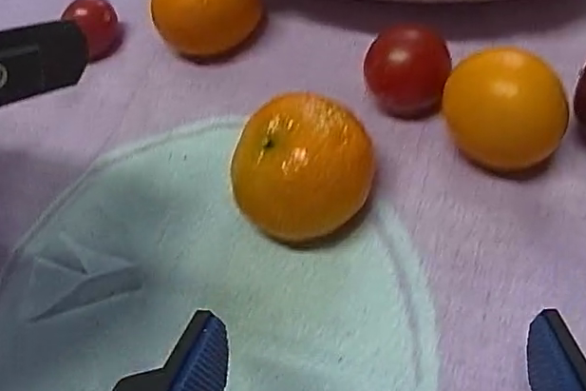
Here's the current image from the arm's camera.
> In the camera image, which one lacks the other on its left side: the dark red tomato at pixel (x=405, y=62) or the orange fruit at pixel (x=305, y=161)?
the orange fruit
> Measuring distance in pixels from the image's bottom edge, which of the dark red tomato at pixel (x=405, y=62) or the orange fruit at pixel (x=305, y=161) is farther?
the dark red tomato
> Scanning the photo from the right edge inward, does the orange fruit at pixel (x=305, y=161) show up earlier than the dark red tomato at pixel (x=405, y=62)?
no
